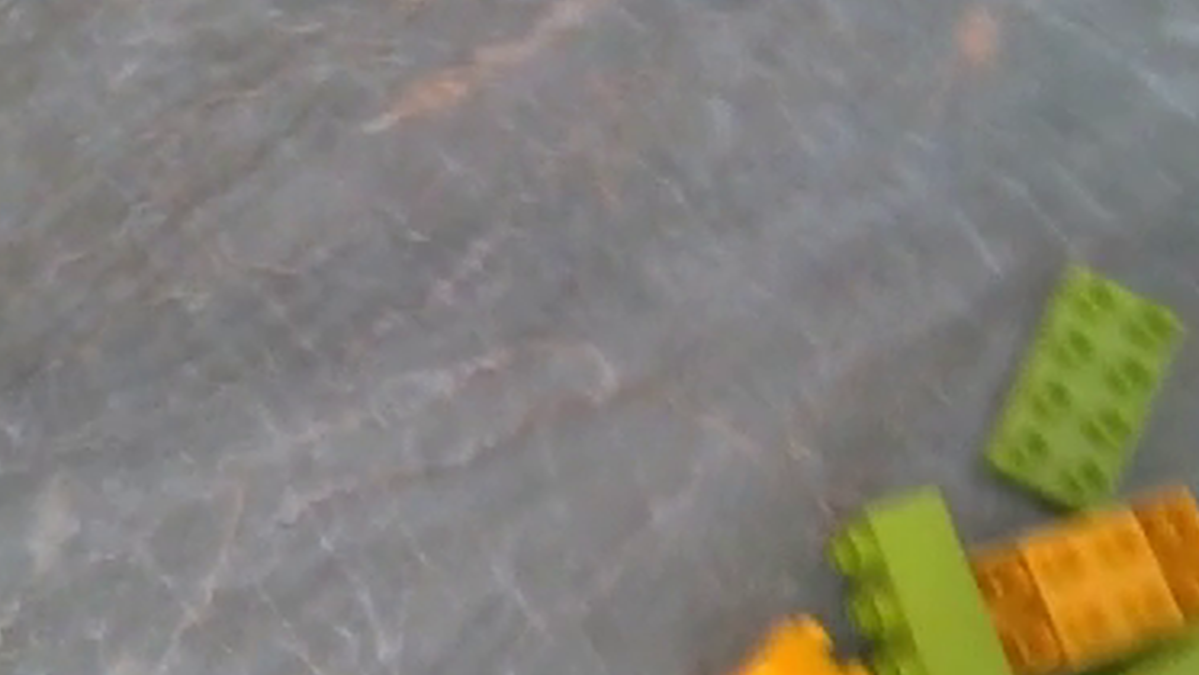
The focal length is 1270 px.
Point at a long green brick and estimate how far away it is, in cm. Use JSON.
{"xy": [917, 599], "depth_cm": 30.3}
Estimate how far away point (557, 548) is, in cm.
33.7
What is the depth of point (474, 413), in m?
0.348
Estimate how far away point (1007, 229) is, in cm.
36.2
